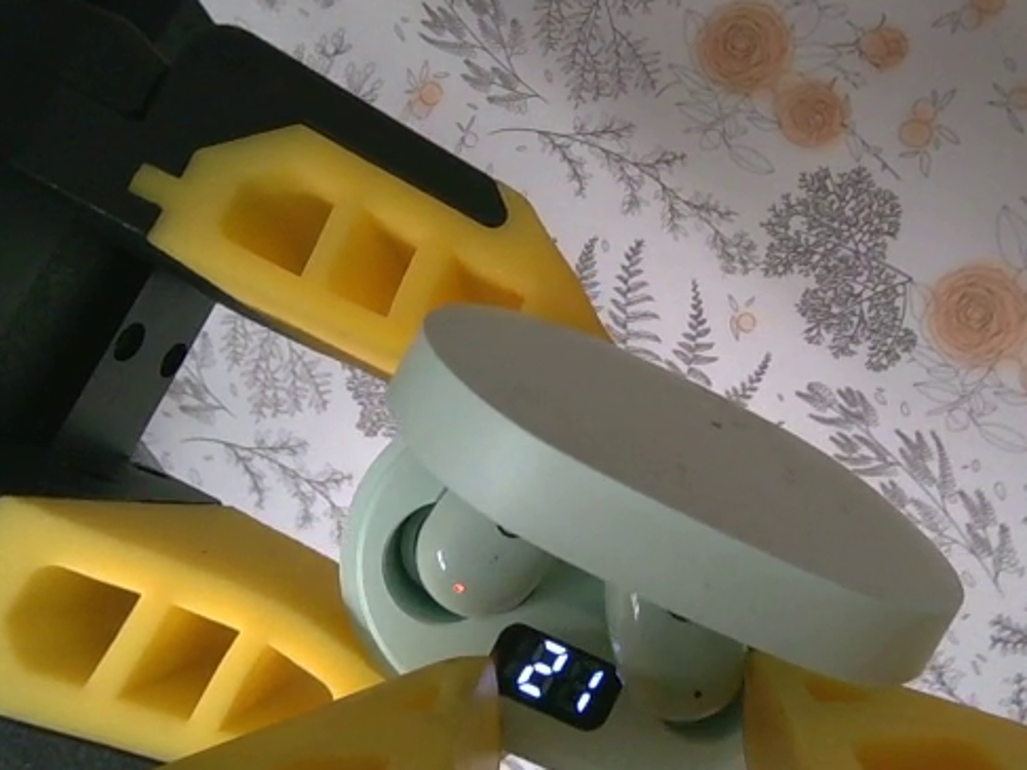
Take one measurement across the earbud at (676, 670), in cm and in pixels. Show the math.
Actual span ≈ 1.6 cm
Endpoints: (611, 639), (733, 697)
Span in pixels = √((733 - 611)² + (697 - 639)²) = 135 px
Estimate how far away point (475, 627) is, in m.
0.09
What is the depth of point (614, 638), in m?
0.09
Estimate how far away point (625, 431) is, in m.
0.07
